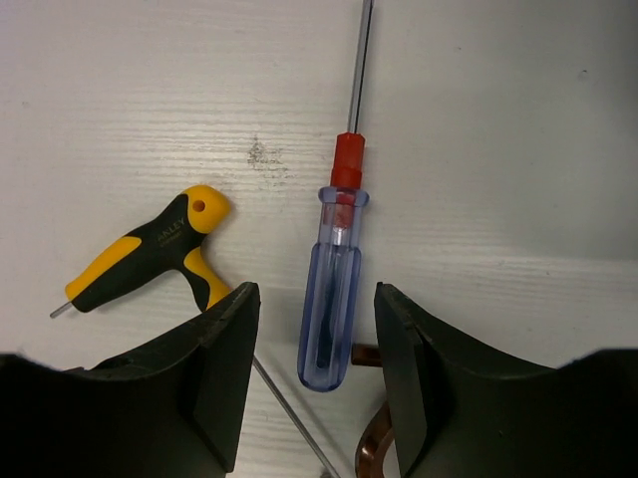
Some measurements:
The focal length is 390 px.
Left/right direction to push the yellow-black T-handle at [151, 254] to the dark brownish hex key at [374, 449]: right.
Along the image's vertical axis, the yellow-black T-handle at [151, 254] is displaced from the dark brownish hex key at [374, 449] in this direction: up.
